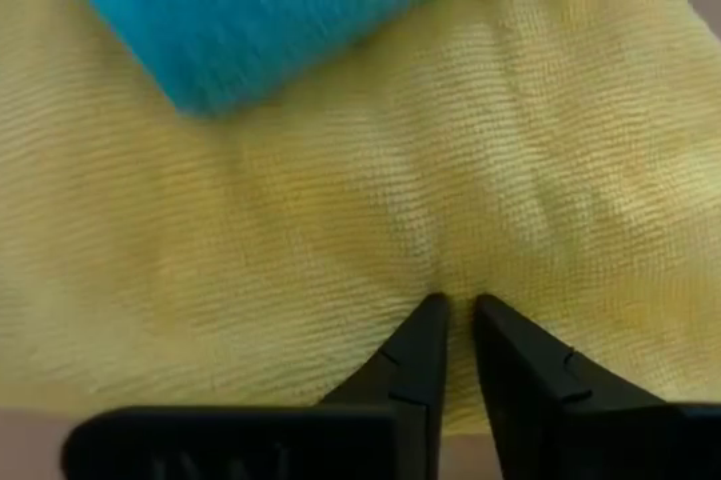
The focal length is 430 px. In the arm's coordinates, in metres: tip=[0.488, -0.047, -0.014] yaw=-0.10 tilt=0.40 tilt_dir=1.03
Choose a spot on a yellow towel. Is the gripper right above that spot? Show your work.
Yellow towel: at (544, 174)
Going straight down, the gripper lands at: (453, 319)
Gap right in the picture ≈ 0.018 m
Gap up in the picture ≈ 0.035 m
Picture right, in the arm's axes = (cos(yaw), sin(yaw)) = (cos(-0.10), sin(-0.10)) = (0.995, -0.100)
Picture up, in the arm's axes = (-sin(yaw), cos(yaw)) = (0.100, 0.995)
Move = gap right * picture right + gap up * picture up = 0.018 * (0.995, -0.100) + 0.035 * (0.100, 0.995) = (0.021, 0.033) m
New position = tip + move = (0.488, -0.047) + (0.021, 0.033) = (0.509, -0.014) m
Length of the move = sqrt(0.021^2 + 0.033^2) = 0.039 m
Lined up (within 0.02 m)? 0.039 >= 0.02, so no
